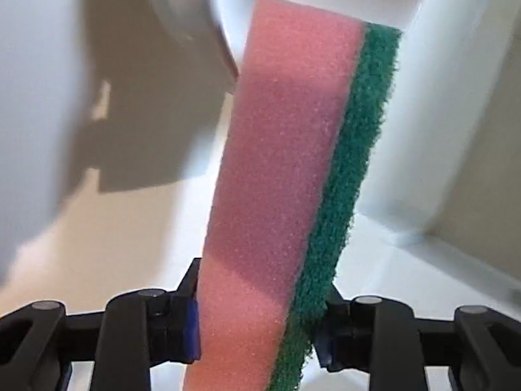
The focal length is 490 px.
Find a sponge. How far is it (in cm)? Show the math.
Pixel: (291, 193)
Edges: (214, 193), (349, 226)
Apparent size = √((349 - 214)² + (226 - 193)²) = 139 px
Actual size ≈ 2.8 cm
Depth = focal length · actual size / apparent size = 490 · 2.8 / 139 = 9.9 cm
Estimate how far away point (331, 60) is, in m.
0.091
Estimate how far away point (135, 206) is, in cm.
29.1
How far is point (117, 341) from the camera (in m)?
0.077
